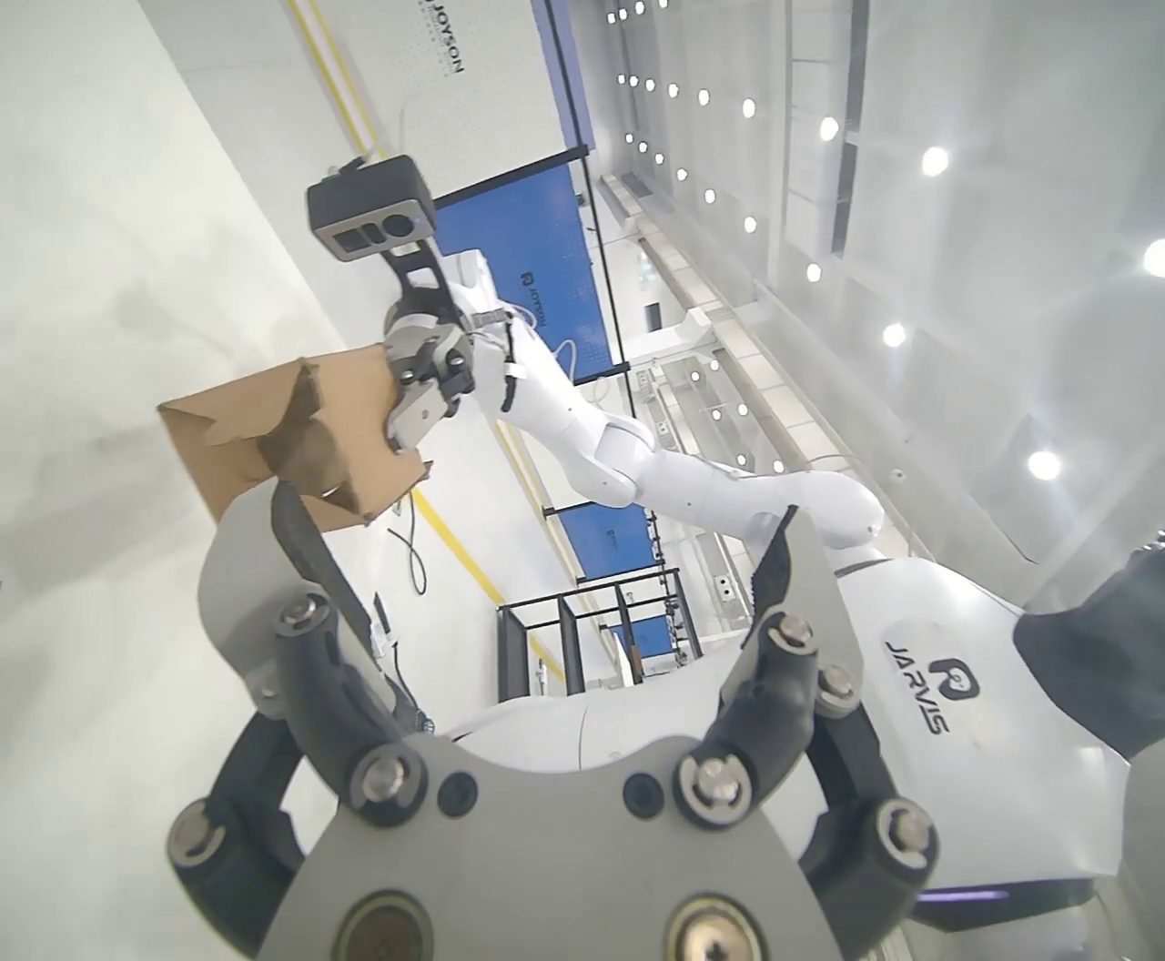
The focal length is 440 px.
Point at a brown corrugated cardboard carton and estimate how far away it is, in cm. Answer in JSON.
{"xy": [305, 421], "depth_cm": 19.0}
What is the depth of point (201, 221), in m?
0.367
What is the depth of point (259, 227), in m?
0.444
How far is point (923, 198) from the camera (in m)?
3.497
